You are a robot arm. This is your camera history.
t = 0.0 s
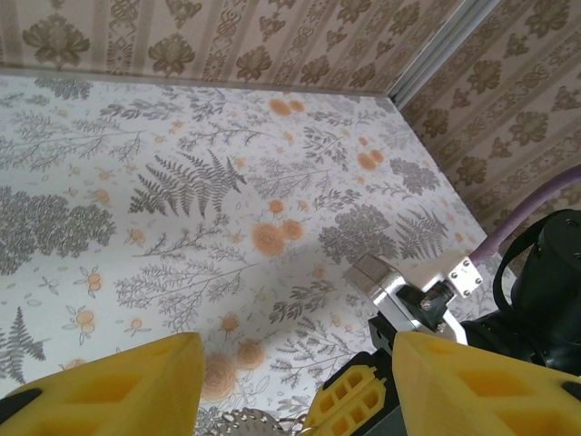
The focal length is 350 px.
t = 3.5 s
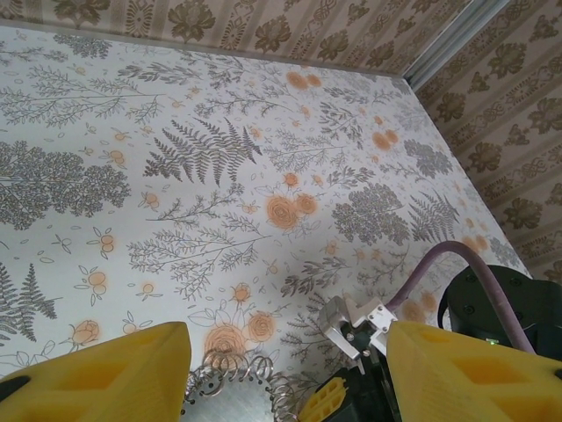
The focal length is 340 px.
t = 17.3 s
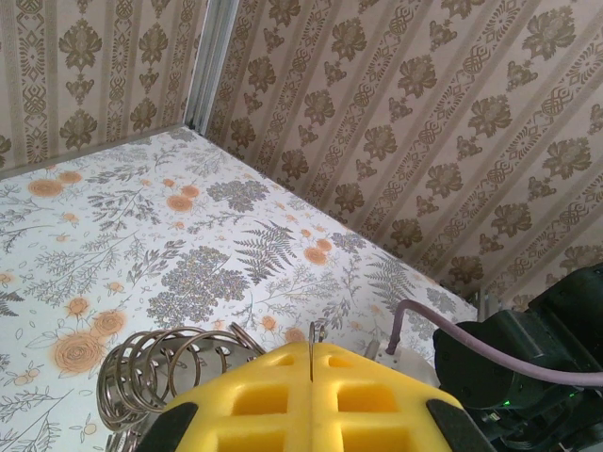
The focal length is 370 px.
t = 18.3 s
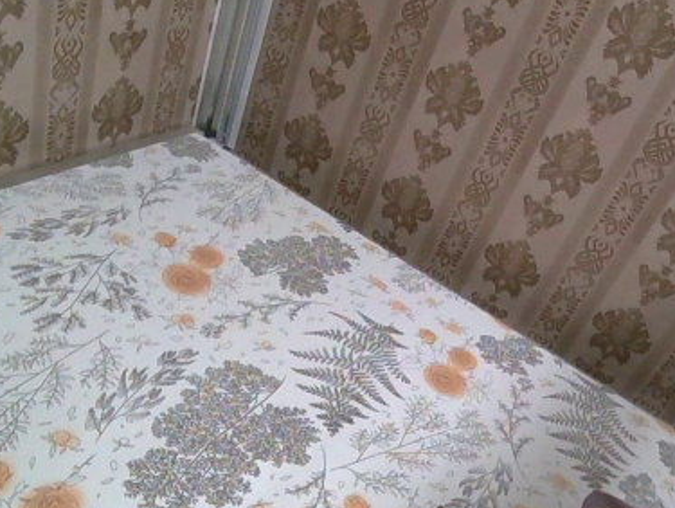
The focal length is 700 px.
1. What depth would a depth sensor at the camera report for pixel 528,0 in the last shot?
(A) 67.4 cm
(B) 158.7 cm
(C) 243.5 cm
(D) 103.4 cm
A
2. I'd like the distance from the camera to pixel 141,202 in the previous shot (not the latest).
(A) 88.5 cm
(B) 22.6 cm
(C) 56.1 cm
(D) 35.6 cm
C
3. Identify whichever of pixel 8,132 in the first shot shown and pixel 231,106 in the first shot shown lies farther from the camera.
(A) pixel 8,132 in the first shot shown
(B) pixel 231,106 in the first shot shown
B
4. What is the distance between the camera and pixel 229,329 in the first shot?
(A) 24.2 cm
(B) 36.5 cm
B
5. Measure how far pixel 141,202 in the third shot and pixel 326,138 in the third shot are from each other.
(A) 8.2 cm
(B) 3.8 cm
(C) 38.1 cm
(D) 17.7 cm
C
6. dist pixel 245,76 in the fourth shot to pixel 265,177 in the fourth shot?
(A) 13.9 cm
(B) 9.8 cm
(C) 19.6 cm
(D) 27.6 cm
A
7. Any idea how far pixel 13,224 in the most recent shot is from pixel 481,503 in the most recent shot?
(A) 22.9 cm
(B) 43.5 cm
B
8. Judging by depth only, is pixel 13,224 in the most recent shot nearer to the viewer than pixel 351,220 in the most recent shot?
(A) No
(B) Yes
B
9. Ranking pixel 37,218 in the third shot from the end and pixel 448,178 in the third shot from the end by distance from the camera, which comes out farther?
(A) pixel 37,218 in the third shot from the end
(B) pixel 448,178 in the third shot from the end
B
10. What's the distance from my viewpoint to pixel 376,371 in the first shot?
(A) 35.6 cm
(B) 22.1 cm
B
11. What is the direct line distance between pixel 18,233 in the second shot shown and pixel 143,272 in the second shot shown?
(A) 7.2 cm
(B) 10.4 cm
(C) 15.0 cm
B
